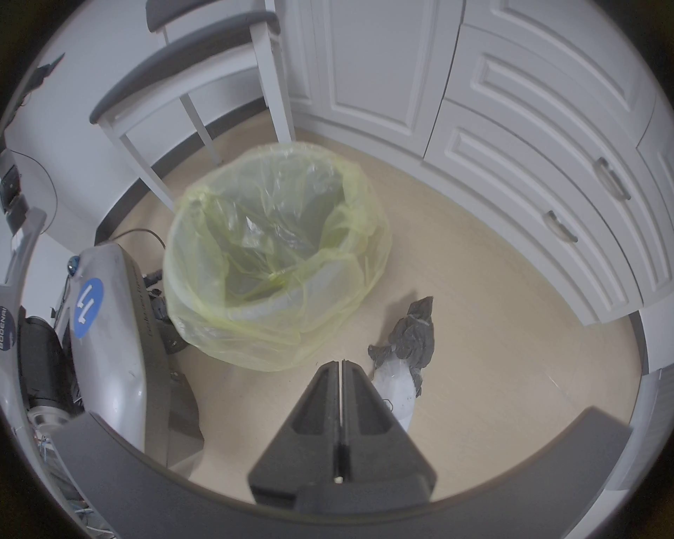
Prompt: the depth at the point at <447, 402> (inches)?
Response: 11.0 inches

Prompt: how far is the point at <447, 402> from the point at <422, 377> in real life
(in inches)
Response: 3.2 inches

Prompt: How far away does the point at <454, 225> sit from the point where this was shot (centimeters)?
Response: 44.0 centimeters

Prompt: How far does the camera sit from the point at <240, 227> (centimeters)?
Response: 22.9 centimeters

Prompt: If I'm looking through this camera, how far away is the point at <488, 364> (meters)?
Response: 0.298 meters

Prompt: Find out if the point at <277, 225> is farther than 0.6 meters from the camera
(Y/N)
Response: N

